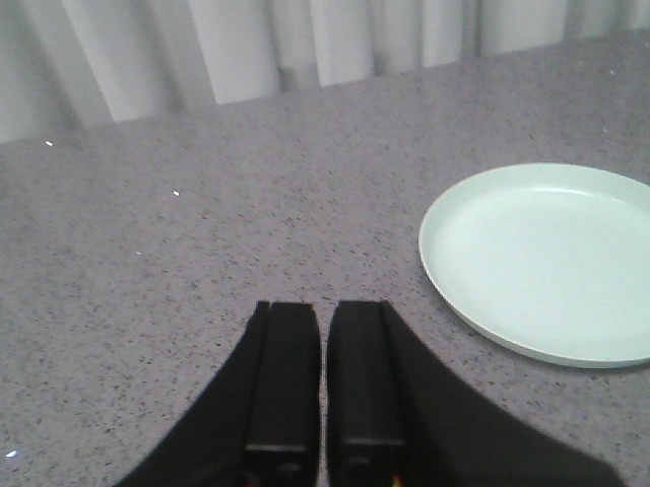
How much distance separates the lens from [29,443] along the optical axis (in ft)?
0.98

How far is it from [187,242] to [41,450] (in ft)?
0.61

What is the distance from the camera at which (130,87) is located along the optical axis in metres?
0.62

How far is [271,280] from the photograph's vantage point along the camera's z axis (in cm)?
38.1

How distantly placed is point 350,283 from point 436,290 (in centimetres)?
6.1

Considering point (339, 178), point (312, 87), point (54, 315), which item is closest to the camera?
point (54, 315)

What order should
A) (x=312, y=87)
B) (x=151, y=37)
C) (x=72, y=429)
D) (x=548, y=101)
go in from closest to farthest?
(x=72, y=429) < (x=548, y=101) < (x=151, y=37) < (x=312, y=87)

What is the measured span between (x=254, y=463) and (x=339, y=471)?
15mm

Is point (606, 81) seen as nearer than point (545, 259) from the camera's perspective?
No

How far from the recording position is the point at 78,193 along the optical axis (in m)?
0.52

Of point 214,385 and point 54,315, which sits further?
point 54,315

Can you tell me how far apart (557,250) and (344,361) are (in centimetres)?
31.3

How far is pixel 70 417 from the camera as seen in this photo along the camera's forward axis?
310mm

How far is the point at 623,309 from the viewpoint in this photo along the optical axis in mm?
311

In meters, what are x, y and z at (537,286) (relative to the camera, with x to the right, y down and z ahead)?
(0.142, 0.044, 0.337)

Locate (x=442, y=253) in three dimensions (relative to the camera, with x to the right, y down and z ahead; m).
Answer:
(0.086, 0.024, 0.369)

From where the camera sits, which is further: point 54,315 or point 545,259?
point 54,315

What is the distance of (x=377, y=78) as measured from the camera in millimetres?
642

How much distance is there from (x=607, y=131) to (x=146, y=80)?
1.715ft

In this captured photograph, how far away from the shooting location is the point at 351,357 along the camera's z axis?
9.5 cm

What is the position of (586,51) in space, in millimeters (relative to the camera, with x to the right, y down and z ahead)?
(323, -211, 623)

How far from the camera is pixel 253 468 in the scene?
0.232 feet

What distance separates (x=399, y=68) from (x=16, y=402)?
553 millimetres
